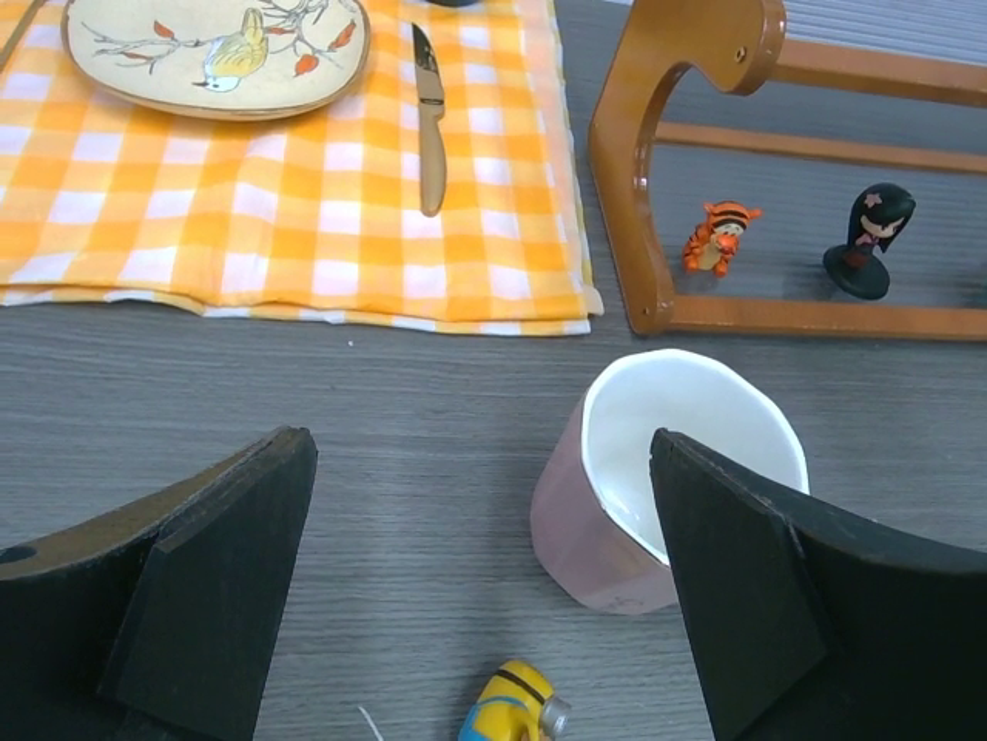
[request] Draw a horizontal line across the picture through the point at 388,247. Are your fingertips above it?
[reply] no
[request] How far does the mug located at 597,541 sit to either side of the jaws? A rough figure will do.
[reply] 4cm right
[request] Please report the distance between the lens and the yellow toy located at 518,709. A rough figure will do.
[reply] 23cm
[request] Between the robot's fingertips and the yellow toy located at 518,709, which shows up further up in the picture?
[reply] the robot's fingertips
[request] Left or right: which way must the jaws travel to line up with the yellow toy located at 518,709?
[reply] right
